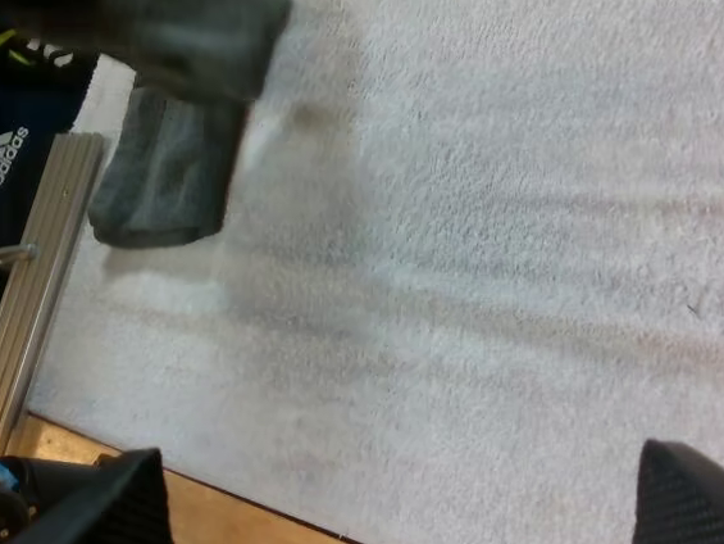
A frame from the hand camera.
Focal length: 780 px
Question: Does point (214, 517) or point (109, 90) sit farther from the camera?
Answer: point (109, 90)

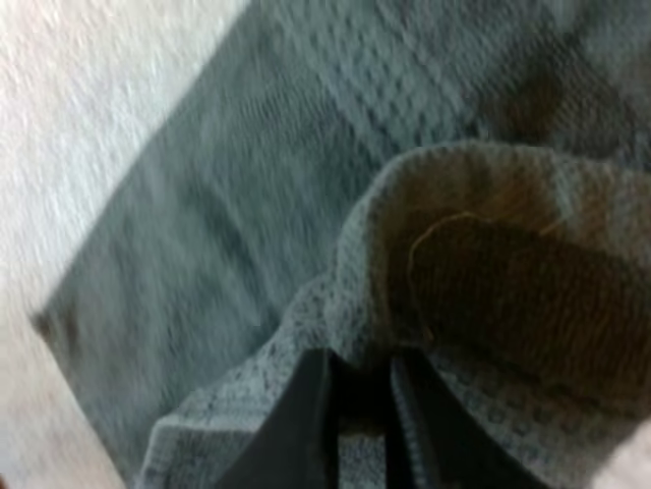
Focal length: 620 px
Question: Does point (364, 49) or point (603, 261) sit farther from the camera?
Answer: point (364, 49)

